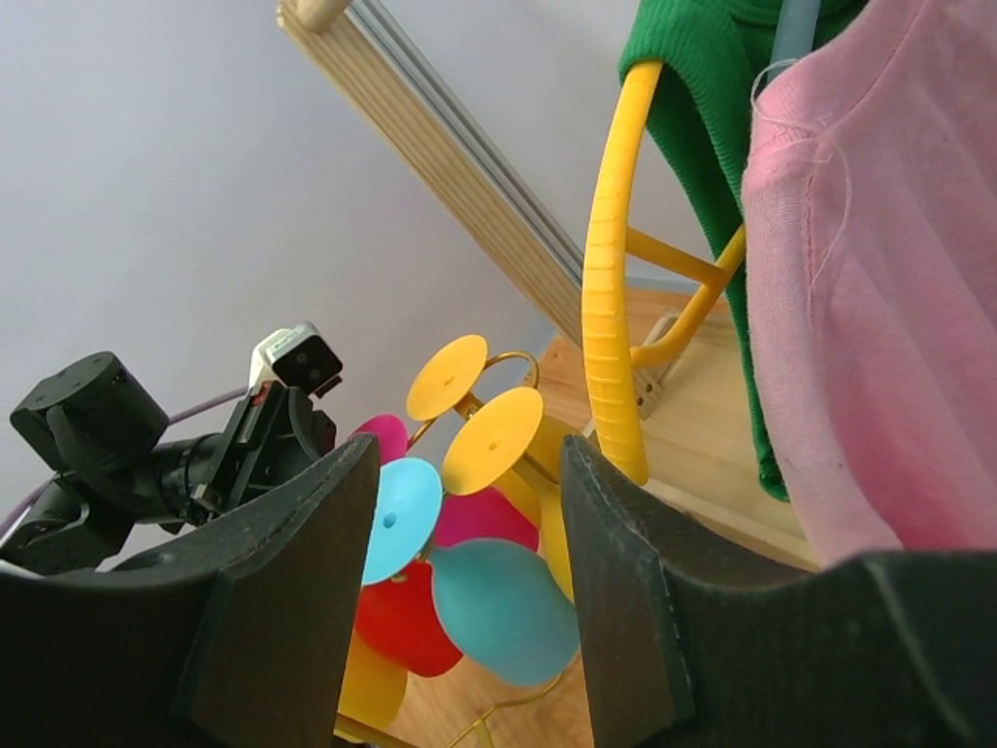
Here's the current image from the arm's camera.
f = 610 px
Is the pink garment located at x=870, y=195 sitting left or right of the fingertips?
right
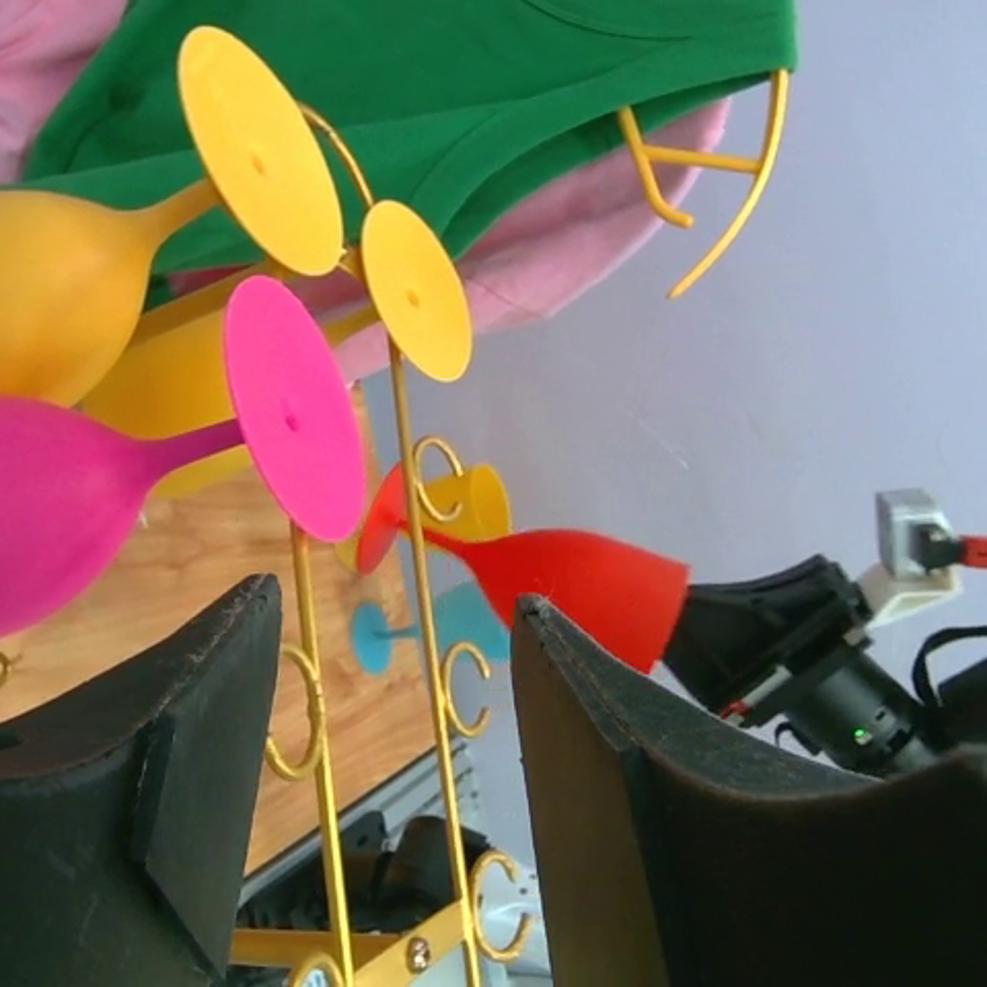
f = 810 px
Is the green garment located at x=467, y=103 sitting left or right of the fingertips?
right
